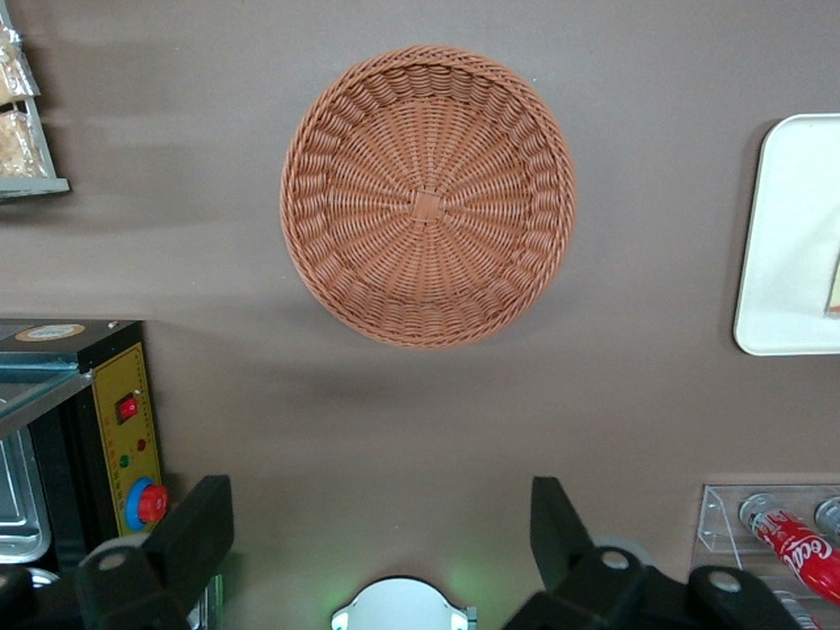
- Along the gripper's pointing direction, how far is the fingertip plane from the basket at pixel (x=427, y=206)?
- 40.7 cm
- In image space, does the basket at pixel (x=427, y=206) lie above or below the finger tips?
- Above
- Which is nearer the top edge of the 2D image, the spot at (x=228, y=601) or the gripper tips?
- The gripper tips
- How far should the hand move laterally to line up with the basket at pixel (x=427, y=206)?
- Right 1.8 cm
